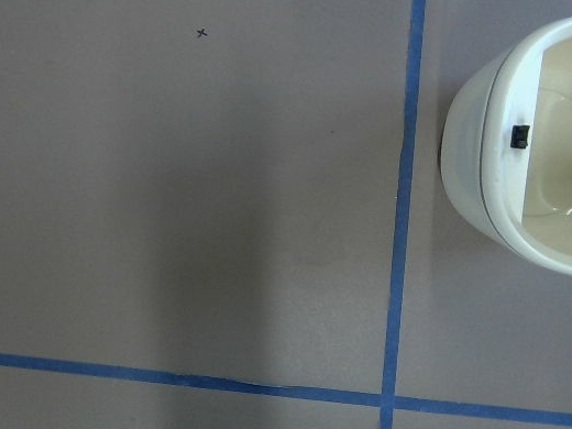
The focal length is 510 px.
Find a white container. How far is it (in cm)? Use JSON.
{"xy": [559, 198], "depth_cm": 37.8}
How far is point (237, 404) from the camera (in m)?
0.405
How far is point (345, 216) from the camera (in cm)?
39.7
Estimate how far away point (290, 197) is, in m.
0.399
